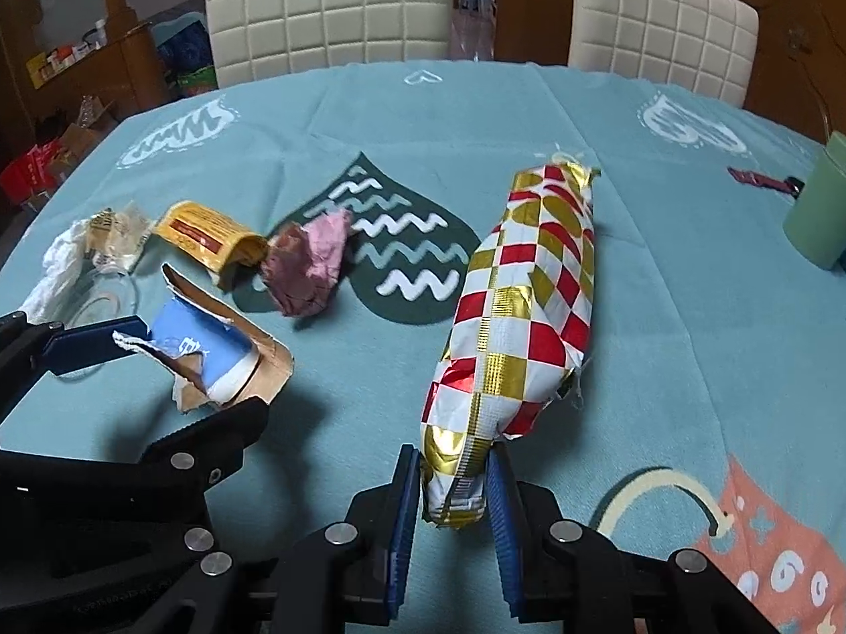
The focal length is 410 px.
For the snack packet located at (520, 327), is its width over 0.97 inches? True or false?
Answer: true
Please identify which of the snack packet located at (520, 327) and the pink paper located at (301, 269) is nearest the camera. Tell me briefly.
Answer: The snack packet, I think.
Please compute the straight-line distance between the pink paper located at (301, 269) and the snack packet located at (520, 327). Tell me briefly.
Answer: Around 4.7 inches, point to point.
